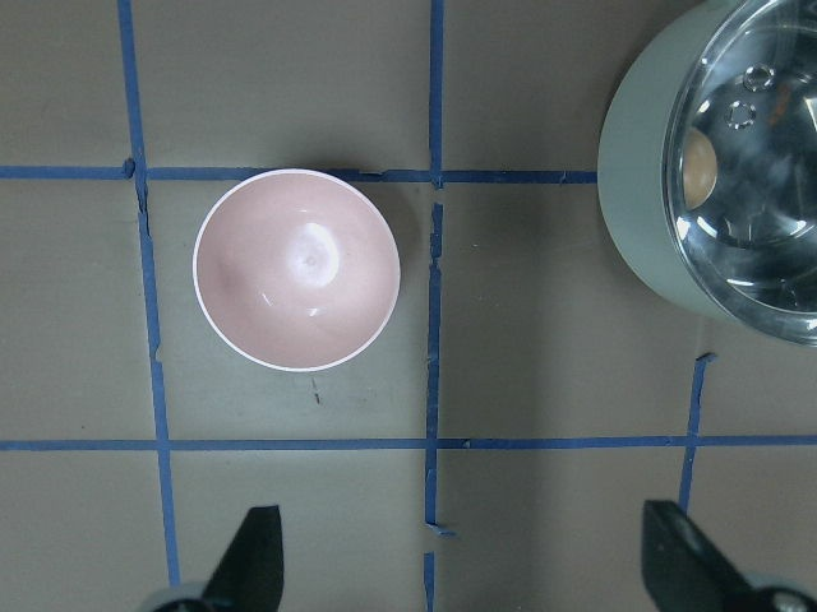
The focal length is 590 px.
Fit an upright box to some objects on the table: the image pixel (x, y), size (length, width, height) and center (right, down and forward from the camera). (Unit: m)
1. pink bowl: [294, 269], [0.146, 0.145, 0.064], [-0.084, -0.030, 0.468] m

